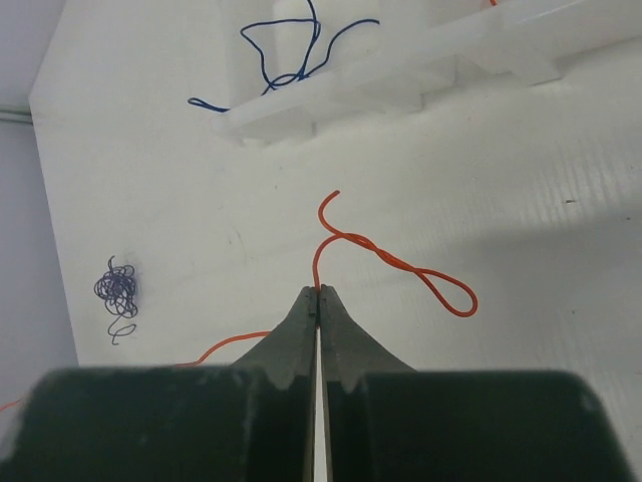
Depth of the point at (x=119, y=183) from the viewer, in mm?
544 millimeters.
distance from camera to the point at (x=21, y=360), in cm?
77.4 centimeters.
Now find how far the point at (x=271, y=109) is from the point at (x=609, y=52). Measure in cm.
16.0 centimeters.
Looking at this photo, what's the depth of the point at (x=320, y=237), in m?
0.301 meters.
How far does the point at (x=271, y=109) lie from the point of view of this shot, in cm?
21.3 centimeters.
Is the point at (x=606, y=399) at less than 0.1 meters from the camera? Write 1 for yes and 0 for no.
0
